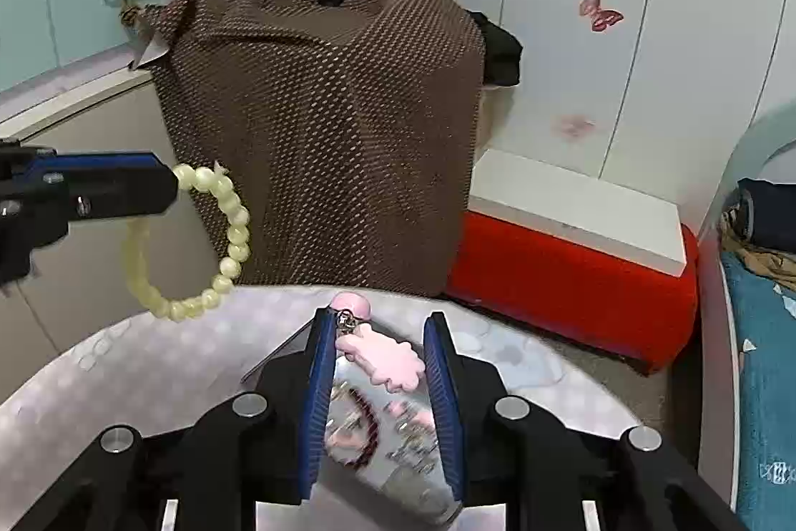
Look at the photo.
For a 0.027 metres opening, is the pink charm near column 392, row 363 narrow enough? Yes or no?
yes

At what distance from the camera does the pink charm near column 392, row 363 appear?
Somewhere near 11.7 centimetres.

